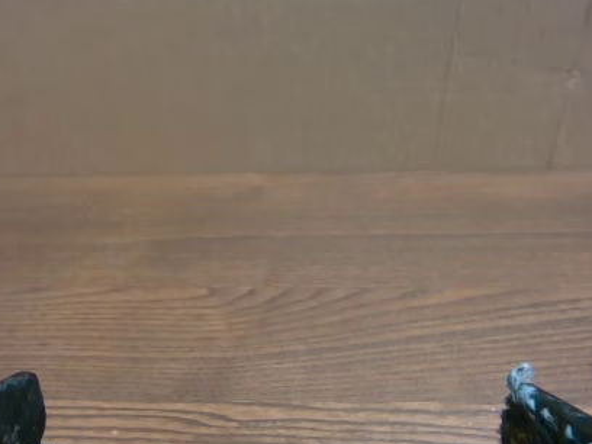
camera to the spot at 319,333 distance pls
[A] 295 centimeters [B] 145 centimeters [C] 71 centimeters [D] 35 centimeters
[D]

Give me the range from the camera to the spot at 433,219.
[A] 109 centimeters [B] 50 centimeters
[B]

Is the spot at 570,279 more distant from the camera than 20 centimeters?
[A] No [B] Yes
[B]

Looking at this photo, what's the depth of the spot at 418,420?
[A] 62 centimeters [B] 28 centimeters
[B]

Guess how far the spot at 70,63 is from the lens.
[A] 56 centimeters [B] 92 centimeters
[A]

Checking: how far is the spot at 462,176 from my camera right now?
[A] 106 centimeters [B] 59 centimeters
[B]

Is the spot at 557,436 more distant from the camera than 5 centimeters?
[A] No [B] Yes
[B]

